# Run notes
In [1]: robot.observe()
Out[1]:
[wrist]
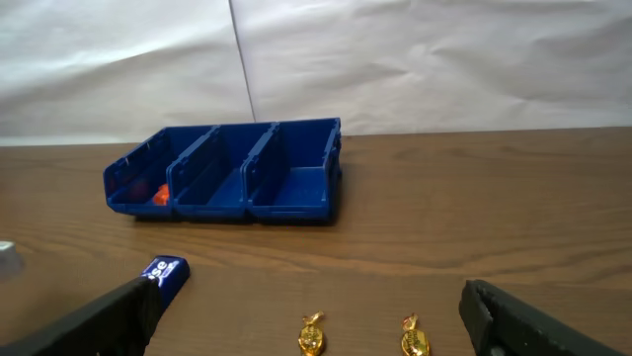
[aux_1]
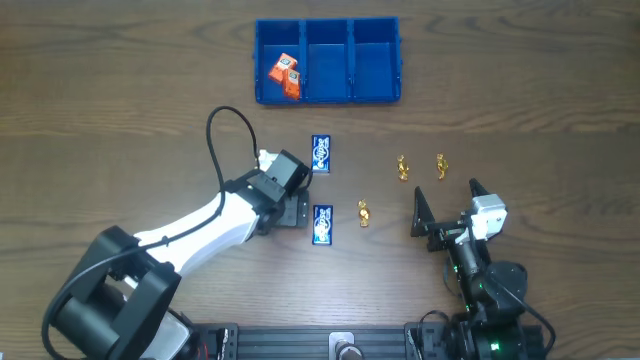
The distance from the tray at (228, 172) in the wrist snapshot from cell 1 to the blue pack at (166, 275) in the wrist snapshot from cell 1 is nine inches.
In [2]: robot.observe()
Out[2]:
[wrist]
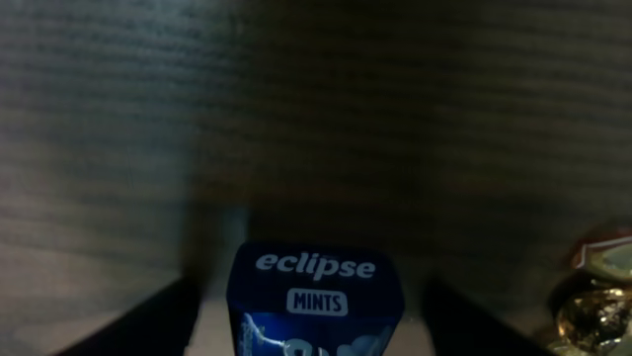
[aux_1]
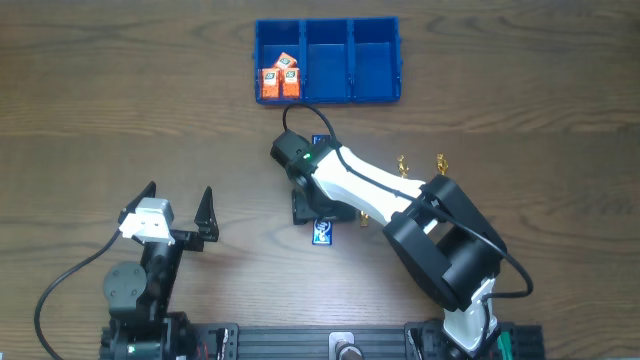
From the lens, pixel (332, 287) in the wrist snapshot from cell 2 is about three inches away.
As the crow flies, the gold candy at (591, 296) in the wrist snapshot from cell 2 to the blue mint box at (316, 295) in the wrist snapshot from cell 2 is three inches.
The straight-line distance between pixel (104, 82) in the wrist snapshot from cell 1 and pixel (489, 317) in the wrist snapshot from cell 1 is thirty-one inches.
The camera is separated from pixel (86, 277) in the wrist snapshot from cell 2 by four inches.
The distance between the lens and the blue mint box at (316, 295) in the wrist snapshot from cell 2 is three inches.
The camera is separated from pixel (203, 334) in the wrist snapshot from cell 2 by three inches.
